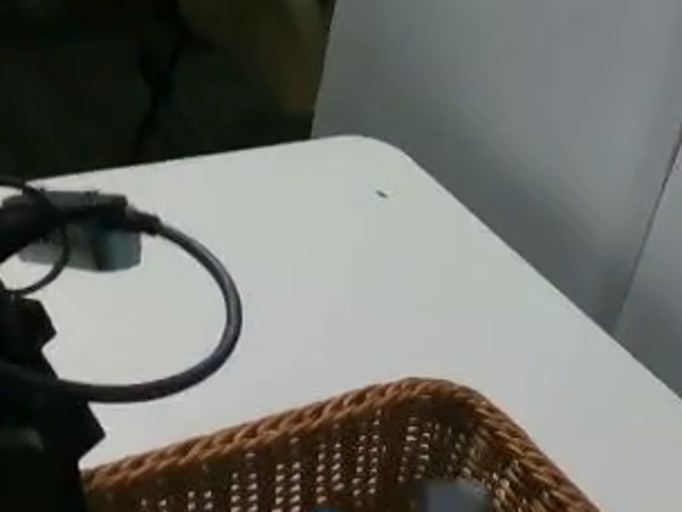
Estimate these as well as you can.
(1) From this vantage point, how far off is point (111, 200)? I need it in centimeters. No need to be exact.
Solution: 59 centimeters
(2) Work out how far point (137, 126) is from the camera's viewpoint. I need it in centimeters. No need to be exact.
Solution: 254 centimeters
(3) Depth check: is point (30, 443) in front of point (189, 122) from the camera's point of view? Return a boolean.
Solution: True
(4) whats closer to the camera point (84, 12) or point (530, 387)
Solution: Point (530, 387)
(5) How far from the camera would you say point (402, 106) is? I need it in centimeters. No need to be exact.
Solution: 115 centimeters
